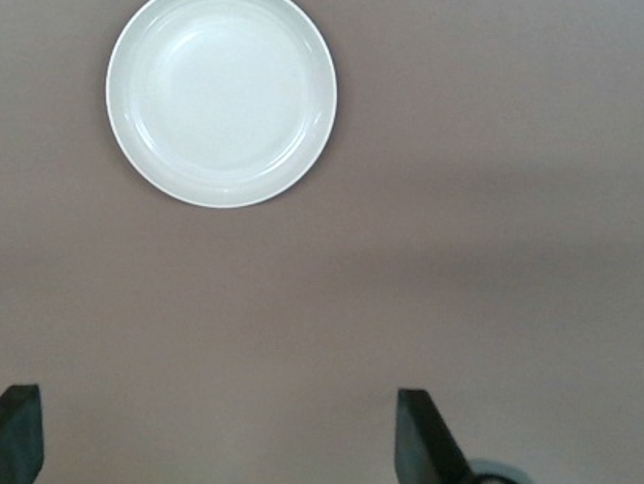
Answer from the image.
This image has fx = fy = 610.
Compared with the fingertips, the plate near (220,89) sits off to the side by 0.024 m left.
The approach depth from the fingertips to the plate near (220,89) is about 0.389 m.
